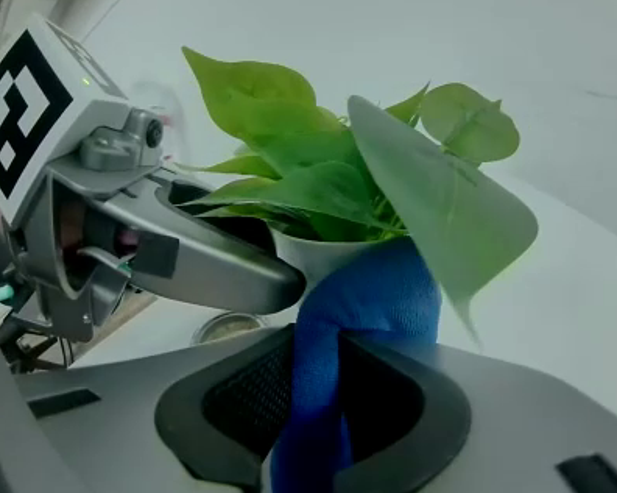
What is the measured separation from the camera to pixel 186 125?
3.402 ft

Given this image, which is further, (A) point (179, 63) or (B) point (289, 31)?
(A) point (179, 63)

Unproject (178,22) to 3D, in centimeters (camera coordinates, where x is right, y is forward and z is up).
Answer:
(-68.3, 78.0, 107.1)

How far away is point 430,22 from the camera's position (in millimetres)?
481

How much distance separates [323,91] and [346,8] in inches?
12.25

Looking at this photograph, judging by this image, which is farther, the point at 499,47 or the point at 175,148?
the point at 175,148

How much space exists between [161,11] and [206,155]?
876mm

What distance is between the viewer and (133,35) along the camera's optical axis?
0.905 m

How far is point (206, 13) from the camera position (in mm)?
717

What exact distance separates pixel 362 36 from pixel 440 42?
26.1 centimetres

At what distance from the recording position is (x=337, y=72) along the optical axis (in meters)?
0.675

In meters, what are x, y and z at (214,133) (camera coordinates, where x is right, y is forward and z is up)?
(-0.454, 0.994, 0.518)

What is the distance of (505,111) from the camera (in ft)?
1.721

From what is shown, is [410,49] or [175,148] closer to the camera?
[410,49]

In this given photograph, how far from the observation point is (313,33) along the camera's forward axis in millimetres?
631

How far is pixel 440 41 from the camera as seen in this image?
1.647 ft

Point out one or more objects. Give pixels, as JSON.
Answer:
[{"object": "blue cloth", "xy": [366, 314]}]

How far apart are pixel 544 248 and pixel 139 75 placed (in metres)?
1.887
